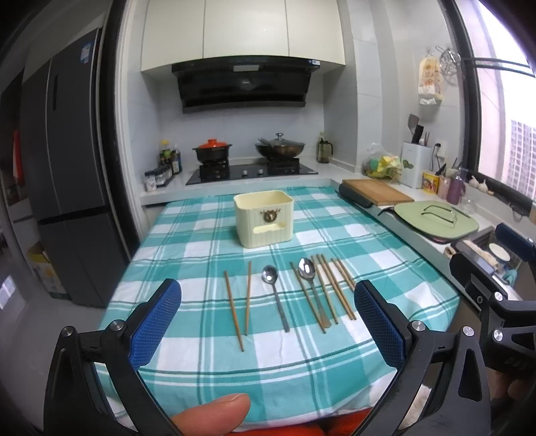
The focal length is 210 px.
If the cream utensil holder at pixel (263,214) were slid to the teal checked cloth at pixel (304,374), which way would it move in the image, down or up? down
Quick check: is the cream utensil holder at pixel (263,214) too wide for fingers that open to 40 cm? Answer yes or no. no
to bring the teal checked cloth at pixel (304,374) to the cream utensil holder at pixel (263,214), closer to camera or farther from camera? farther
